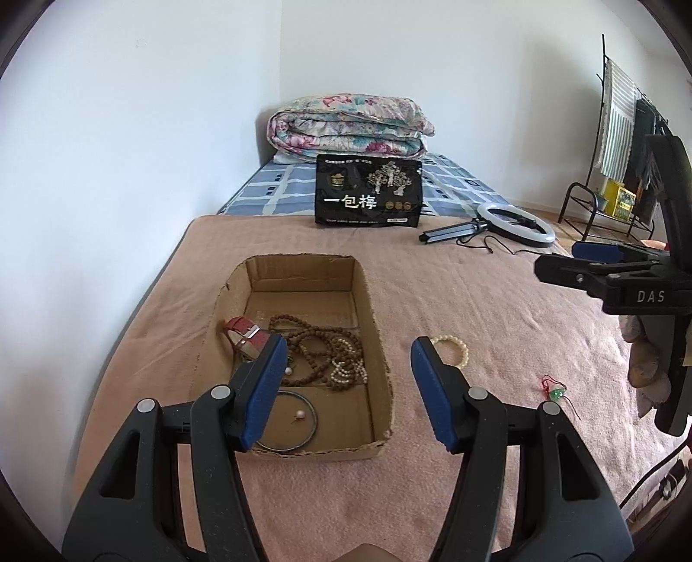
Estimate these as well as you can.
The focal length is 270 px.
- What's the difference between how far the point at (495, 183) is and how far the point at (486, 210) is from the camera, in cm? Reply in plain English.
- My estimate is 101.4 cm.
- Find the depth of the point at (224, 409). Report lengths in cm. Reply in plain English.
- It's 6.7 cm away.
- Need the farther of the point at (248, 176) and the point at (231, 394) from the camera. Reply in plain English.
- It's the point at (248, 176).
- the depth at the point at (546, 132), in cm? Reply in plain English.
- Looks like 138.4 cm.
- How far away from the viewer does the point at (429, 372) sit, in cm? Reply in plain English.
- About 9.1 cm.
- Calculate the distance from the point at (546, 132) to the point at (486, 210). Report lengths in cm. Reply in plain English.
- About 161.9 cm.
